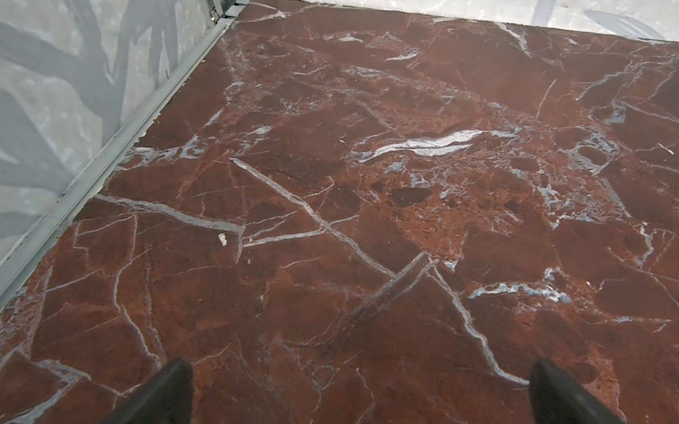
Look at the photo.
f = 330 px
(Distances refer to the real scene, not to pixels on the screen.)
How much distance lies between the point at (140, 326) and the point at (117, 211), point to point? It's about 8.0 cm.
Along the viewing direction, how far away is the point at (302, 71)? 30.0 cm or so.
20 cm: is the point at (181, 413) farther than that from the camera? No
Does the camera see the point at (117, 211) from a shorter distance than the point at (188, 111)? Yes
